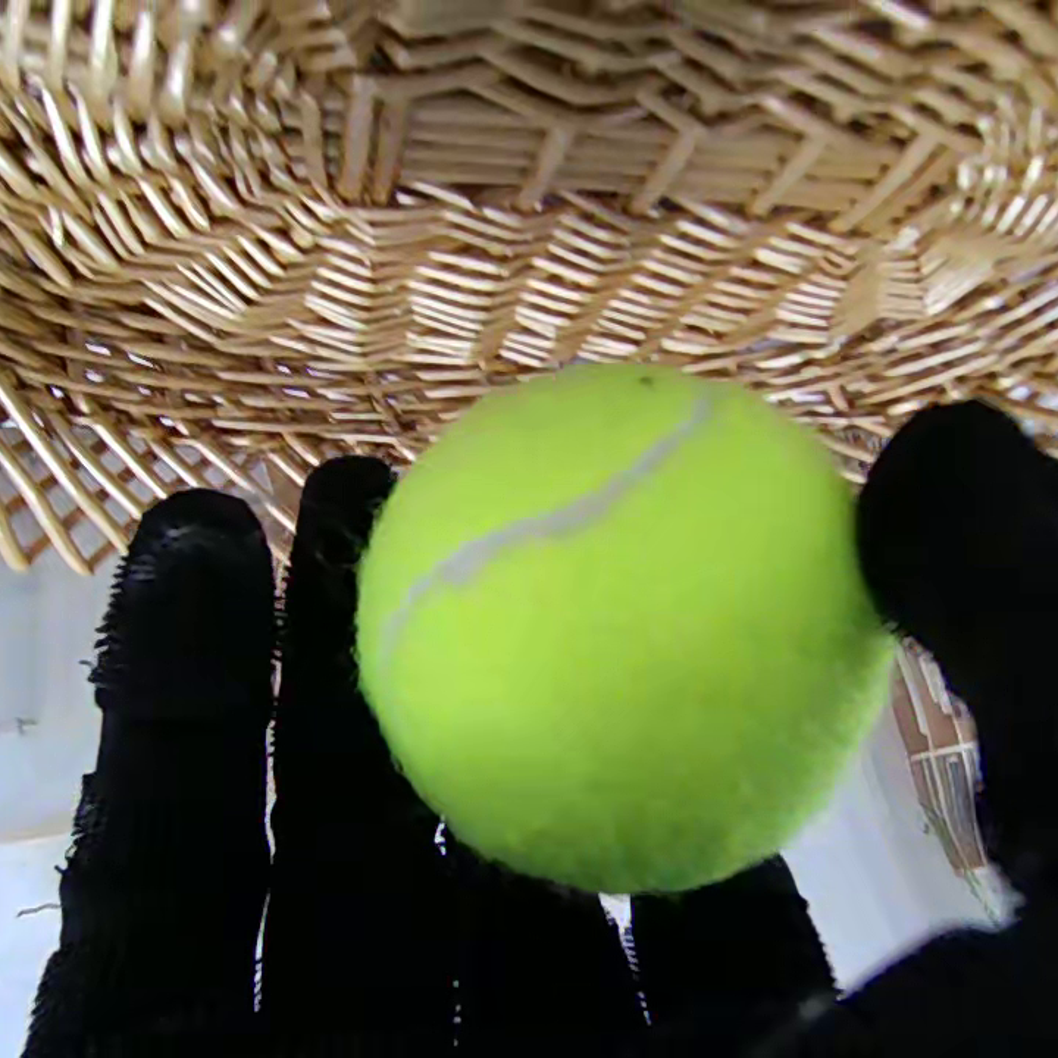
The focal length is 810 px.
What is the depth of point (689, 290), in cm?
20.8
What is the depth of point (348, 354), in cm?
21.3
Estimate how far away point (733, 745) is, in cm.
7.9
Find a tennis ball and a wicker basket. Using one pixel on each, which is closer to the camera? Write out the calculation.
Tennis ball: at (628, 644), depth: about 7.6 cm
Wicker basket: at (78, 254), depth: about 15.6 cm
Depths: 7.6 < 15.6
Closer to the camera: tennis ball
